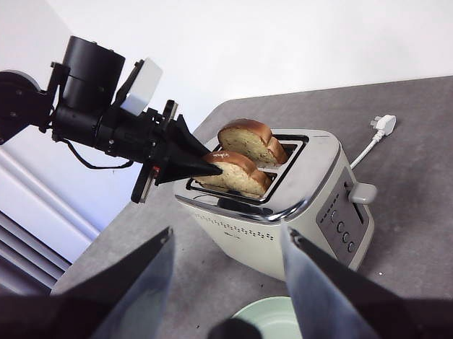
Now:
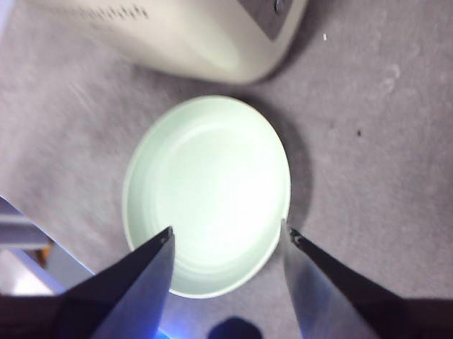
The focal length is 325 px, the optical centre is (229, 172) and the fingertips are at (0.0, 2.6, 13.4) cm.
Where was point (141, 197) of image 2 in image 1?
out of view
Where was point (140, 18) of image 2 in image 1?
[266, 239]
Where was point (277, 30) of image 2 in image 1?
[348, 262]
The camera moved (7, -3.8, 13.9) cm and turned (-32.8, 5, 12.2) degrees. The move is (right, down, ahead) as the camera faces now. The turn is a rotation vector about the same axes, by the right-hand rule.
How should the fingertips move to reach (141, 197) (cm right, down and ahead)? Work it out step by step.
Match in image 1: out of view, so can't triangulate
Depth ≈ 37.8 cm
Right of the camera = (x - centre x) · depth / focal length = (141 - 229) · 37.8 / 325 = -10.2 cm
Down from the camera = (y - centre y) · depth / focal length = (197 - 172) · 37.8 / 325 = 2.9 cm
Offset = (right, down, depth) - fingertips = (-10.2, 2.9, 37.8) - (0.0, 2.6, 13.4) = (-10.2, 0.3, 24.4) cm
Between the fingers? no
